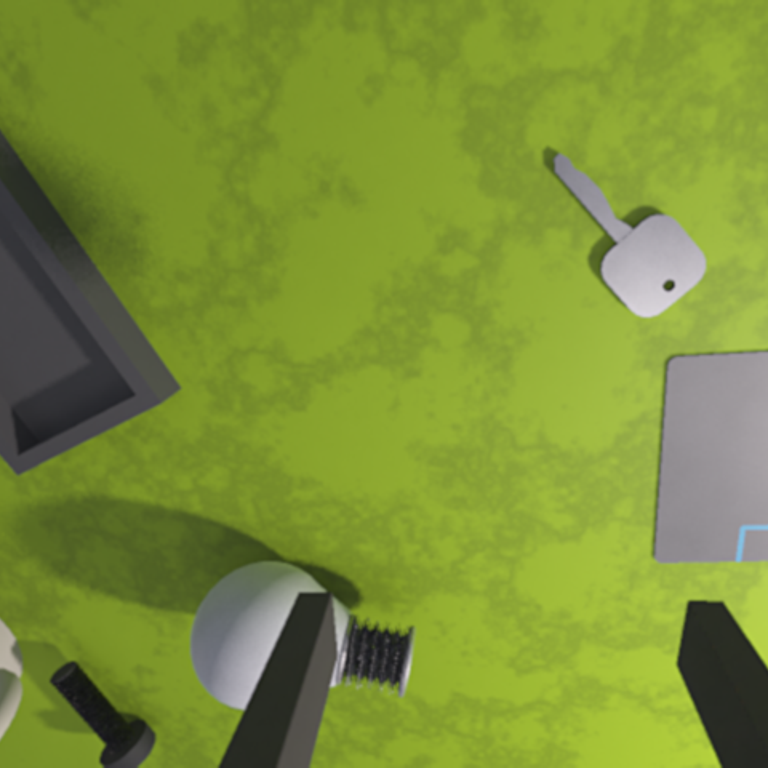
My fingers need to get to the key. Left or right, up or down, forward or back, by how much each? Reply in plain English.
The move is 45 mm right, 71 mm up and 85 mm forward.
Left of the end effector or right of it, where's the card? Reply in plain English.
Easy: right.
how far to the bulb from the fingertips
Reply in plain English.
The fingertips are 109 mm from the bulb.
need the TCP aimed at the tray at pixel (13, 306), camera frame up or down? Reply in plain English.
Go up to aim at the tray.
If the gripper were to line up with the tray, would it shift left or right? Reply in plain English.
Hmm, left.
